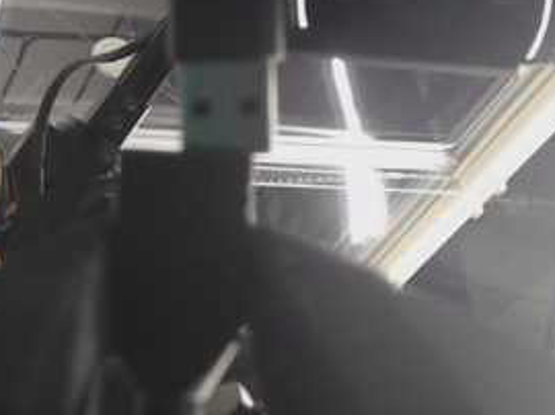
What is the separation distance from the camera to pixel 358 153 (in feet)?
9.770

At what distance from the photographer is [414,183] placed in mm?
3000

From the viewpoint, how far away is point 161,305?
6.12 inches

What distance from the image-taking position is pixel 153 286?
0.155 meters
